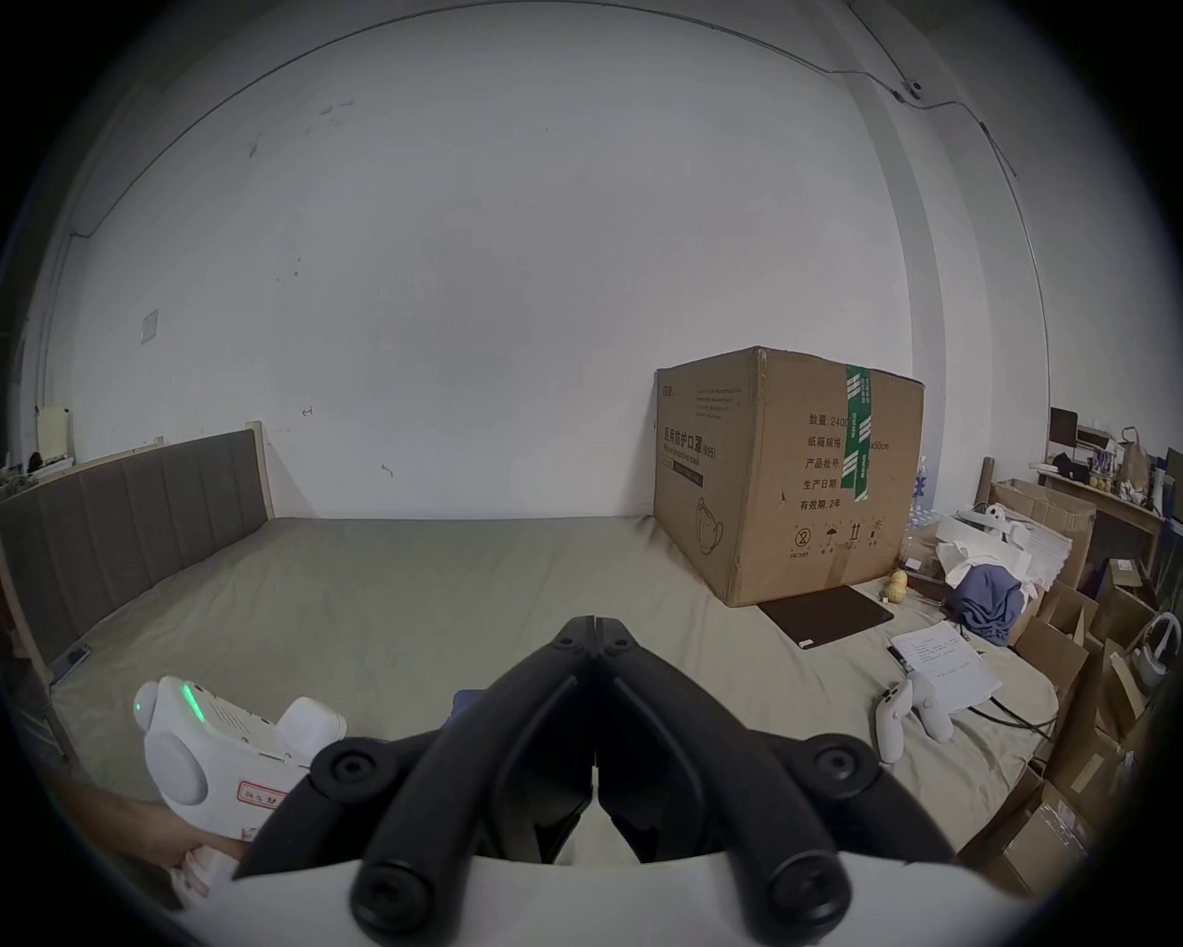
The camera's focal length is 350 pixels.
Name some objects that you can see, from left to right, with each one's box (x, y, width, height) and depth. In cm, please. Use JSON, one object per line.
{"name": "large cardboard box", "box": [655, 348, 268, 258], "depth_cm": 58.0}
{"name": "dark brown flat board", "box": [759, 586, 134, 63], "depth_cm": 55.4}

